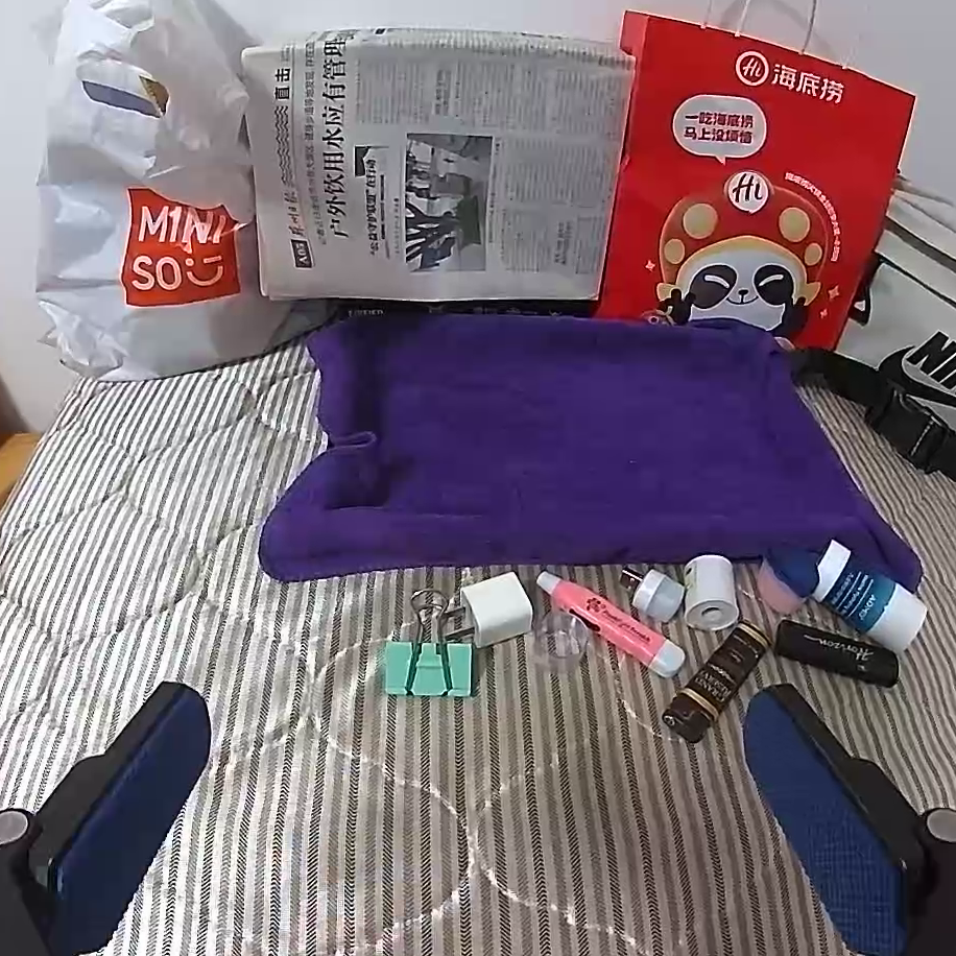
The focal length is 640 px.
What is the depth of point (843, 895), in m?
0.067
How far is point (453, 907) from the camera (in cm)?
22.8
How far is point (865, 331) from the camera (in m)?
0.482
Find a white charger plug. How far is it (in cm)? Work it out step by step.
Location: (496, 608)
Opposite edges: (488, 578), (507, 639)
Span in the image = sqrt((507 - 488)^2 + (639 - 578)^2) = 64 px
True span ≈ 3.2 cm
Distance from the camera = focal length * true span / span in the image = 640 * 3.2 / 64 = 32.0 cm
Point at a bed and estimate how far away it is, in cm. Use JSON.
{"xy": [240, 826], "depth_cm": 24.4}
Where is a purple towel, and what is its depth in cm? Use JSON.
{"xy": [564, 450], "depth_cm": 41.9}
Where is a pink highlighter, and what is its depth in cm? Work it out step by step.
Location: (611, 622)
Opposite edges: (539, 578), (680, 668)
Span in the image = sqrt((680 - 539)^2 + (668 - 578)^2) = 167 px
True span ≈ 8.9 cm
Distance from the camera = focal length * true span / span in the image = 640 * 8.9 / 167 = 34.1 cm
